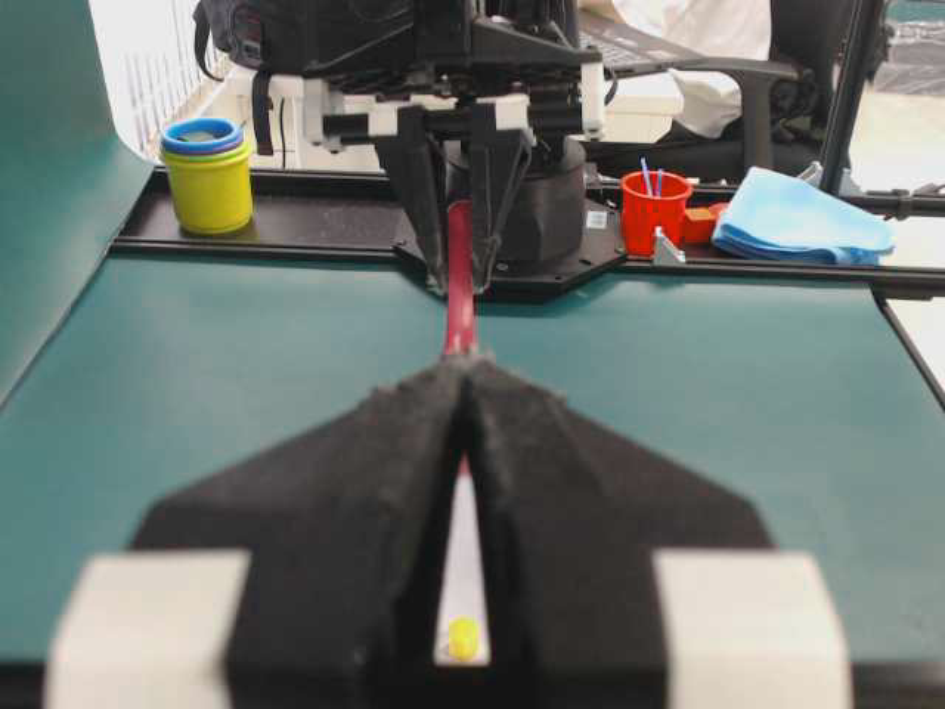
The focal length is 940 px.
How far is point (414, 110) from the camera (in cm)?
36.7
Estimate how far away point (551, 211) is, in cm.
73.5
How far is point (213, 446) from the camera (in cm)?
57.1
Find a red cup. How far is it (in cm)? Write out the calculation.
Pixel: (657, 211)
Opposite edges: (620, 214), (684, 214)
Size in pixels = 684 - 620 = 64 px
True size: about 5.4 cm
Depth = focal length * true size / size in pixels = 940 * 5.4 / 64 = 79.3 cm
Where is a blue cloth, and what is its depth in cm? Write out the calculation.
Pixel: (798, 217)
Opposite edges: (727, 206), (894, 251)
Size in pixels = sqrt((894 - 727)^2 + (251 - 206)^2) = 173 px
True size: about 14.8 cm
Depth = focal length * true size / size in pixels = 940 * 14.8 / 173 = 80.4 cm
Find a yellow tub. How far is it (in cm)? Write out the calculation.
Pixel: (208, 183)
Opposite edges: (204, 116), (210, 235)
Size in pixels = sqrt((210 - 204)^2 + (235 - 116)^2) = 119 px
True size: about 10.9 cm
Depth = focal length * true size / size in pixels = 940 * 10.9 / 119 = 86.1 cm
